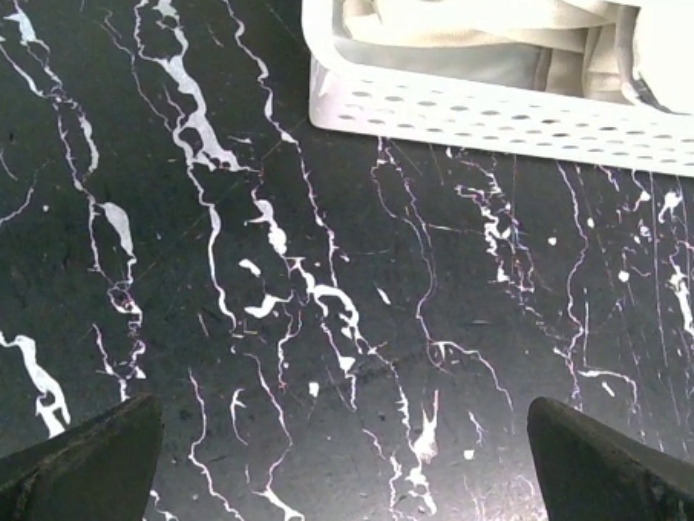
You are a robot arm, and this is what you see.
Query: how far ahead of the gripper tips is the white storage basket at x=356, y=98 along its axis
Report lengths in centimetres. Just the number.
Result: 16
